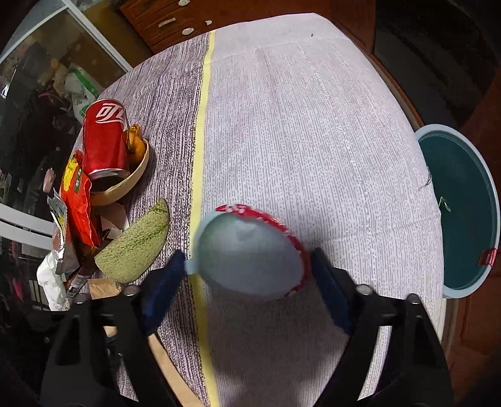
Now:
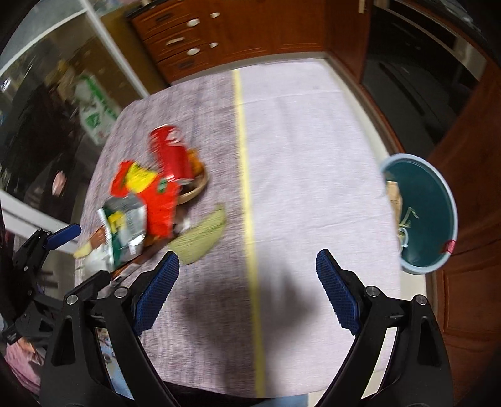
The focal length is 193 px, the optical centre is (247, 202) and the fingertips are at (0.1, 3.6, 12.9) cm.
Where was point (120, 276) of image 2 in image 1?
[73, 287]
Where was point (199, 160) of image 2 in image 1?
[149, 139]
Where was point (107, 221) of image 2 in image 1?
[59, 224]
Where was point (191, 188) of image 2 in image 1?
[119, 181]
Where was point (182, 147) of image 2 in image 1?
[116, 124]
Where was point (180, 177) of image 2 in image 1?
[104, 166]
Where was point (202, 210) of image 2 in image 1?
[141, 209]
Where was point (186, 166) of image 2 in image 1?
[116, 150]
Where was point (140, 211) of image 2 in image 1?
[65, 216]
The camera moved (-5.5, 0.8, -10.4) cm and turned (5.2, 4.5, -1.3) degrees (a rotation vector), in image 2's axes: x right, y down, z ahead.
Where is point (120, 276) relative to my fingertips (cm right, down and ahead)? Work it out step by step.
Match in image 1: (73, 287)
Lens distortion: too large to triangulate
Depth by eye ≈ 23.6 cm
Right of the camera ≈ -19.8 cm
Down from the camera ≈ 11.6 cm
From the fingertips = (right, down, depth) - fingertips = (-19.8, 11.6, 23.6) - (0.1, 3.6, 12.9) = (-19.9, 8.0, 10.7) cm
Between the fingers? no
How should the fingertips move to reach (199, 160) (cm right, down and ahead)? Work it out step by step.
Match in image 1: (149, 139)
Lens distortion: too large to triangulate
Depth by eye ≈ 30.3 cm
Right of the camera ≈ -7.8 cm
Down from the camera ≈ -6.9 cm
From the fingertips = (right, down, depth) - fingertips = (-7.8, -6.9, 30.3) - (0.1, 3.6, 12.9) = (-7.9, -10.5, 17.4) cm
Between the fingers? no
